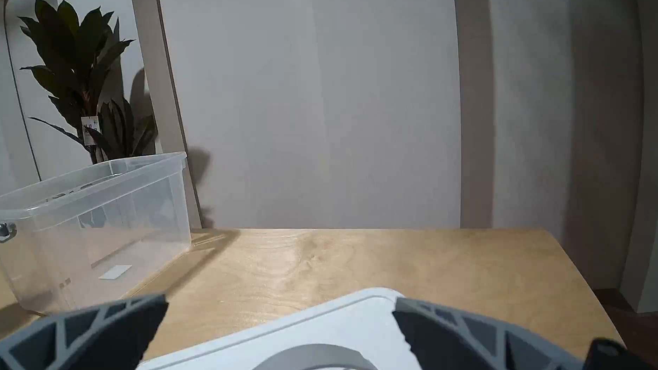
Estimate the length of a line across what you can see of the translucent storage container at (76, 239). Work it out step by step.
True span ≈ 26.8 cm
Edges: (1, 265), (185, 205)
Span in the image = √((185 - 1)² + (265 - 205)²) = 194 px
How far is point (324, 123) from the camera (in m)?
1.503
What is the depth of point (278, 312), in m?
0.375
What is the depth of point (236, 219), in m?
1.843
